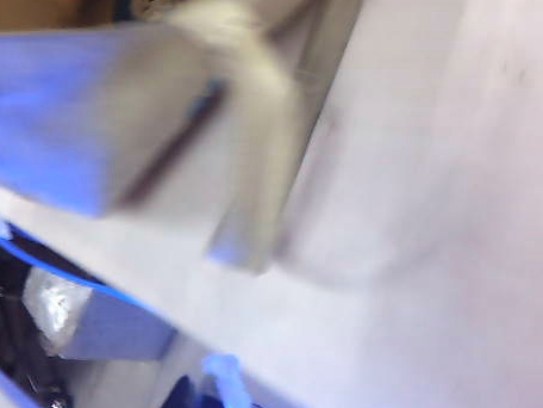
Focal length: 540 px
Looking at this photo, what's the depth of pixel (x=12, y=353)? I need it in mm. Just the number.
1682
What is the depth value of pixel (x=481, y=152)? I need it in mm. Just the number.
232
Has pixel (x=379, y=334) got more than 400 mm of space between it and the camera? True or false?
false
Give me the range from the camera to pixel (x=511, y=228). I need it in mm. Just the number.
219
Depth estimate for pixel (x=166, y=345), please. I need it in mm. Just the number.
1511
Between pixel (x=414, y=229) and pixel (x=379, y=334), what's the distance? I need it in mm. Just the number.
49
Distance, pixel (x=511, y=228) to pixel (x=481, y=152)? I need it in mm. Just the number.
35
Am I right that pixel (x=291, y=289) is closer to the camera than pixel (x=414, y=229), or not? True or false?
false
